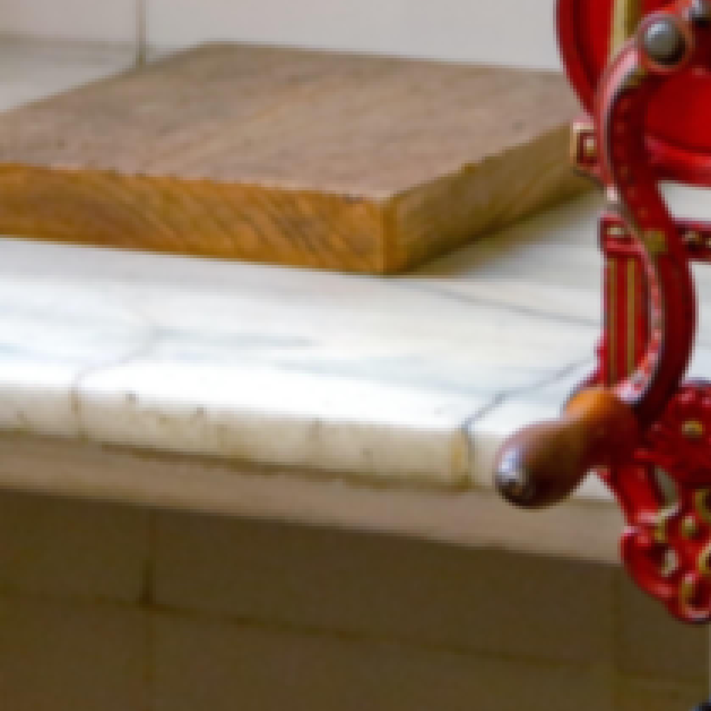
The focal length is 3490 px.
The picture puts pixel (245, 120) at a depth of 1410 mm.
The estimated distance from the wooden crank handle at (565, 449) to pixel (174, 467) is 176 mm.
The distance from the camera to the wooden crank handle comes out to 1001 mm.
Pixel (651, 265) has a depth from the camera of 1035 mm.
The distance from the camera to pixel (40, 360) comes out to 1147 mm.
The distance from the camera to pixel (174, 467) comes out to 1120 mm.
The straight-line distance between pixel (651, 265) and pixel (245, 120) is 412 mm.
